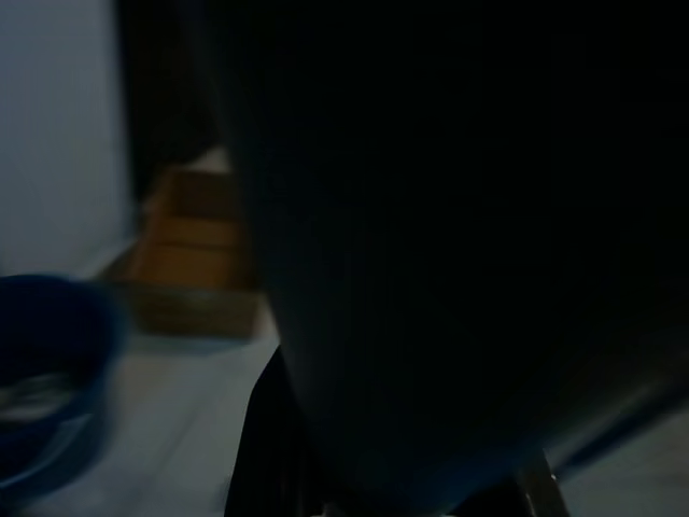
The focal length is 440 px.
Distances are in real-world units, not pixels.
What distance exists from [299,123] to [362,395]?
0.135ft

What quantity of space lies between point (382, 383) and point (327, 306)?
14 mm

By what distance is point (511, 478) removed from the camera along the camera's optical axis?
6.9cm

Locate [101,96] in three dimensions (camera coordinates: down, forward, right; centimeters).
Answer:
(-31.0, 82.7, -46.8)

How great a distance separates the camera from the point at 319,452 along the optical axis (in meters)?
0.071

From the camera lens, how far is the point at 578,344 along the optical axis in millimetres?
65

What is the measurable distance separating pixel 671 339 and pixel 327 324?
53 millimetres

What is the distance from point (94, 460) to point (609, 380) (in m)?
0.970

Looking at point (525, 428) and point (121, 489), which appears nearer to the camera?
point (525, 428)

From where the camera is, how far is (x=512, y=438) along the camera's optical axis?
0.069 m

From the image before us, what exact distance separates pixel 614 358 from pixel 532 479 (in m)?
0.024

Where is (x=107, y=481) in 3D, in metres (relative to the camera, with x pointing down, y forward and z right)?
(0.421, 0.811, -0.449)

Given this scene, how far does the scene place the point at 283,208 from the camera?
0.066m

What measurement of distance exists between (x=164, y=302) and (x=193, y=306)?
0.060 m

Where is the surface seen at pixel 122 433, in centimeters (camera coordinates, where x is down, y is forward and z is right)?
(35.0, 86.1, -44.6)

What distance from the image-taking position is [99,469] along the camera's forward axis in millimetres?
820

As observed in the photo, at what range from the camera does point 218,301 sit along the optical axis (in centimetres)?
95.0

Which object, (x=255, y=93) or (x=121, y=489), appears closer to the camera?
(x=255, y=93)

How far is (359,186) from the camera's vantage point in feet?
0.202

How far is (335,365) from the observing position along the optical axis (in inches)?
2.66
